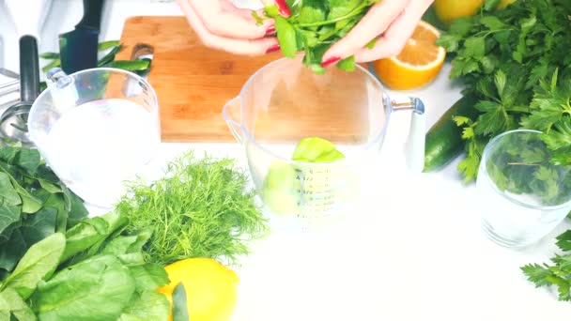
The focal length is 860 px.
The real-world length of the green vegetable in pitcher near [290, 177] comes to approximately eight centimetres.
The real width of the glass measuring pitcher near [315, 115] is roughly seventeen centimetres.
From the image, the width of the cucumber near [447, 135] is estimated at four centimetres.
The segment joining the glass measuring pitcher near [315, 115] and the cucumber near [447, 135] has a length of thirteen centimetres.
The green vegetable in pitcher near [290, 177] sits seventy-four centimetres from the camera.
